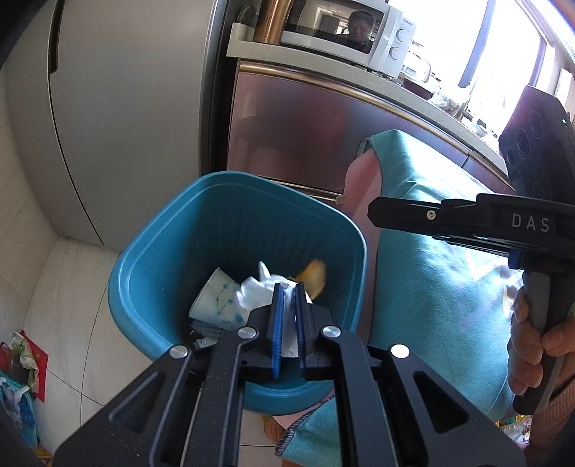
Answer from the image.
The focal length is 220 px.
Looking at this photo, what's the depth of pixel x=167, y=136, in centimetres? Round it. Pixel x=167, y=136 sits about 41cm away.
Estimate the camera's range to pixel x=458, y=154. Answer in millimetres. 509mm from the camera.
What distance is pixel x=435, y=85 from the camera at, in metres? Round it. Somewhere near 0.74m.
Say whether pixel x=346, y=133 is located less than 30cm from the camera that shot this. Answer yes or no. no
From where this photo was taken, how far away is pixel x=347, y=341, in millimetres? The depth is 72mm.
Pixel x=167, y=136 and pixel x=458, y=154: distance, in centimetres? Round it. My estimate is 81cm.
